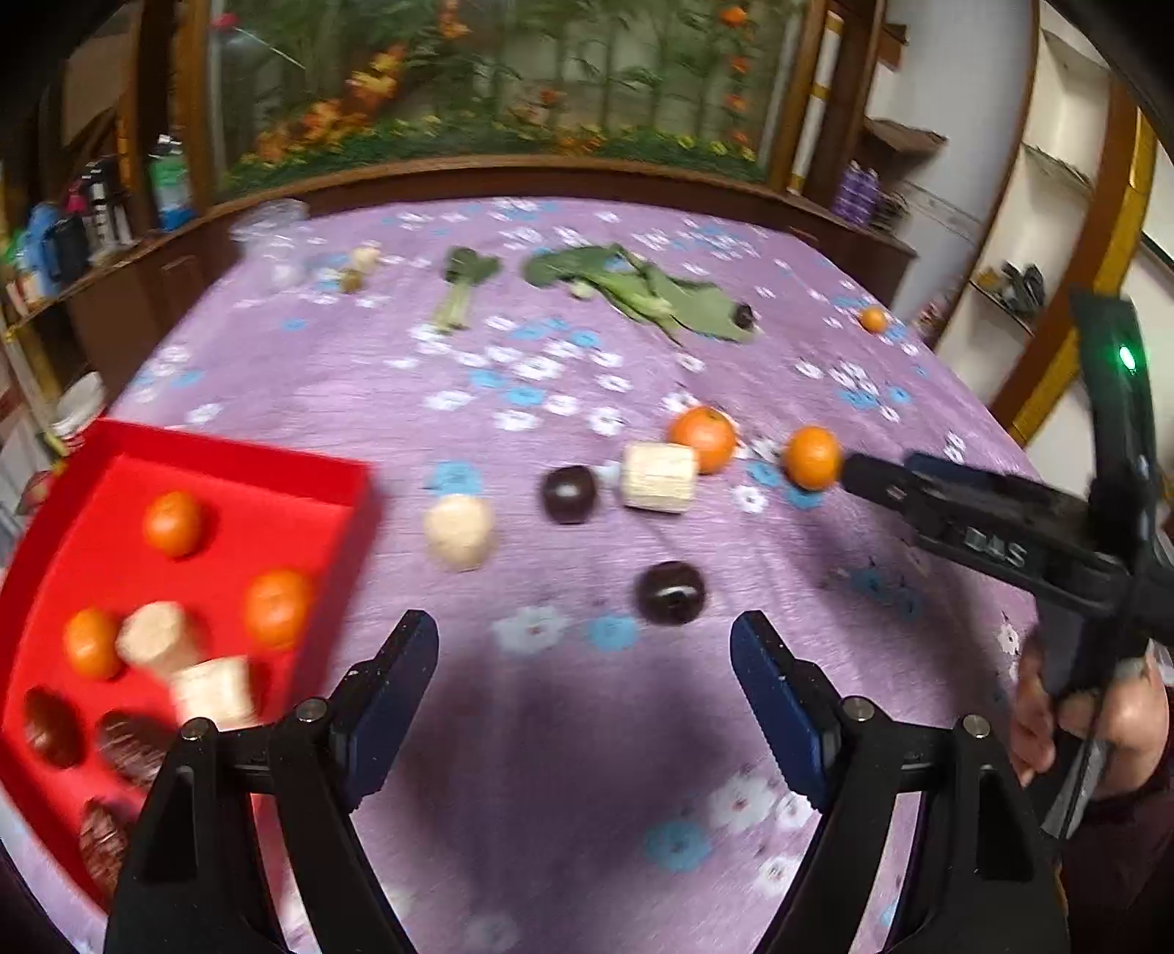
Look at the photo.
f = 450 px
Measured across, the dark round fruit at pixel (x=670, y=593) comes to 2.9 cm.
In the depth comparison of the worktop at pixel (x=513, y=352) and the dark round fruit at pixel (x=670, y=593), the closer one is the dark round fruit.
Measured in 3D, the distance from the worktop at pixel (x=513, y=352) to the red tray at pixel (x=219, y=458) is 19.6 cm.
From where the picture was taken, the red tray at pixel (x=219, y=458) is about 17.6 cm away.
